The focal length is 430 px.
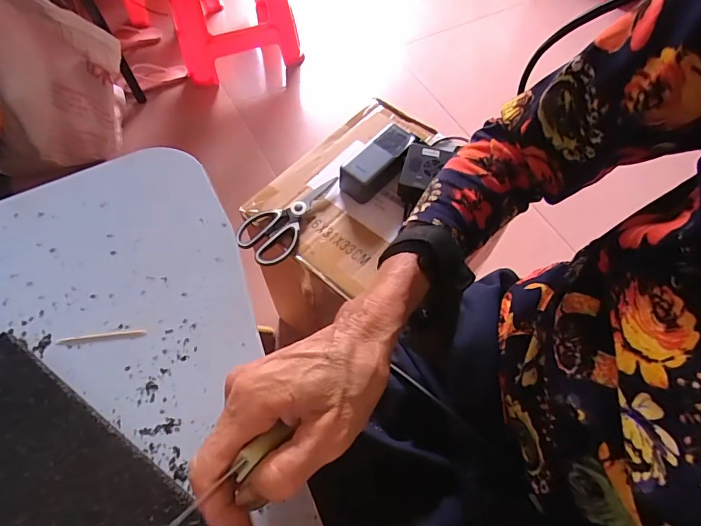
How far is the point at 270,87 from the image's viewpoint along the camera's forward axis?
5.330 feet

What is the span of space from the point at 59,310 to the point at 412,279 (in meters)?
0.26

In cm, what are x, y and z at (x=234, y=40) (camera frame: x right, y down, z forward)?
(-40.3, -77.3, 149.1)

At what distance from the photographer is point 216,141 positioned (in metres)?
1.59

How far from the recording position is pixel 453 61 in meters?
1.99

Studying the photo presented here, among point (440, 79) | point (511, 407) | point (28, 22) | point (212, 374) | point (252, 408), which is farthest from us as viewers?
point (440, 79)

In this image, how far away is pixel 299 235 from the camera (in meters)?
0.64

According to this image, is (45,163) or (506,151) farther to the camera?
(45,163)

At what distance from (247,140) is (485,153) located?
1445 millimetres

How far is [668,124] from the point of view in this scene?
0.25m

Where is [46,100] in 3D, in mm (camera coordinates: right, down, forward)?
(-807, -431, 1142)

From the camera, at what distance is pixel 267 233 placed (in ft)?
2.08

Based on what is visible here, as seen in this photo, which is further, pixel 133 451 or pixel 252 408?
pixel 133 451

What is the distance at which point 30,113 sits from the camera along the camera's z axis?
1.13 m

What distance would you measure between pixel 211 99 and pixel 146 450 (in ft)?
5.02

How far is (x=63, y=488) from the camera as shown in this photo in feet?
0.85

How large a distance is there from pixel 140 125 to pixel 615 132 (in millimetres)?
1543

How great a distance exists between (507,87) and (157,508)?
7.862ft

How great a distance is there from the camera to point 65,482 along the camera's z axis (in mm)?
261

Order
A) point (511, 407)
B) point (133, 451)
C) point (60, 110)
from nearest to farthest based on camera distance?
point (133, 451) < point (511, 407) < point (60, 110)

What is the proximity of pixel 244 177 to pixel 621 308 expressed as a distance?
153.1cm

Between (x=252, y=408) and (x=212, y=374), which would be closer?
(x=252, y=408)

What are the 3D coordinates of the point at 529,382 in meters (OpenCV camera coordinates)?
(0.143, 0.096, 0.345)
